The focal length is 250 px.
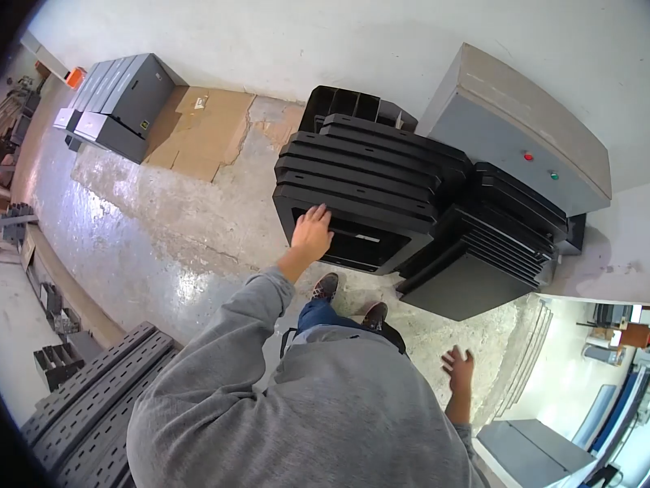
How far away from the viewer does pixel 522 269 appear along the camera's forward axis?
781 mm

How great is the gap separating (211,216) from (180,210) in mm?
245

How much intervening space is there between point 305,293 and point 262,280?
3.001ft

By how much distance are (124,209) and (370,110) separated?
5.794 feet

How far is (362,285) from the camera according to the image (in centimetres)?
133.9

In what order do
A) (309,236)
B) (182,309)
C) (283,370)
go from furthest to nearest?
(182,309) > (309,236) > (283,370)

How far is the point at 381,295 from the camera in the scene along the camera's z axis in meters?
1.33

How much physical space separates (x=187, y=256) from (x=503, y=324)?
2.07 metres

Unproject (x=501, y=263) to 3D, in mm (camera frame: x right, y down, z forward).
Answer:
(676, 81, 793)

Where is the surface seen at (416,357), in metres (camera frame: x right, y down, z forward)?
(0.531, 0.687, 1.318)

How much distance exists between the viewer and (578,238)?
0.93 meters

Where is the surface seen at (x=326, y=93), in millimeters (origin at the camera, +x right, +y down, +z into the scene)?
(-8, -685, 998)

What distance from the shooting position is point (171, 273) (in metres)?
1.33

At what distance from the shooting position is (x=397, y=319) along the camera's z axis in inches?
51.93

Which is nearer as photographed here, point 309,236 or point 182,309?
point 309,236

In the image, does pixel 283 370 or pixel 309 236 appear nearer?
pixel 283 370

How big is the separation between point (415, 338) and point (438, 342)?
157 millimetres

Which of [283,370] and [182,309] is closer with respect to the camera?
[283,370]

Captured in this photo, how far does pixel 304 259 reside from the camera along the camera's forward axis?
52.0 cm

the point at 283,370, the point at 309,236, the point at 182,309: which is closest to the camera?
the point at 283,370

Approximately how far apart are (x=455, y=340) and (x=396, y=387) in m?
1.32

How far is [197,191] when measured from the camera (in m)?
1.39

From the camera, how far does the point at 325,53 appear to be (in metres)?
0.92
